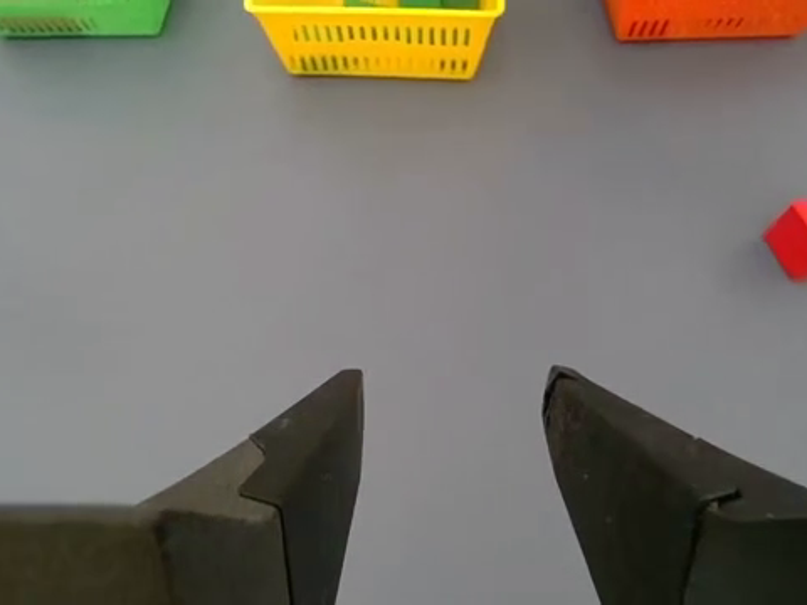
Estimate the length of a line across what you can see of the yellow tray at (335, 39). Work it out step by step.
Actual span ≈ 13.2 cm
Opposite edges: (271, 40), (486, 40)
Span in pixels = 486 - 271 = 215 px
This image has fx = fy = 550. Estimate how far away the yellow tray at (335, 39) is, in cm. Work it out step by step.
Distance = focal length · actual span / span in pixels = 550 · 13.2 / 215 = 33.8 cm
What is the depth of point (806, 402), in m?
0.251
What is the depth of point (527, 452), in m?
0.245
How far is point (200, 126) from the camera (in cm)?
35.0
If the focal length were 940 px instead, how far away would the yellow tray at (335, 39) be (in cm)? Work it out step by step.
Distance = focal length · actual span / span in pixels = 940 · 13.2 / 215 = 57.7 cm
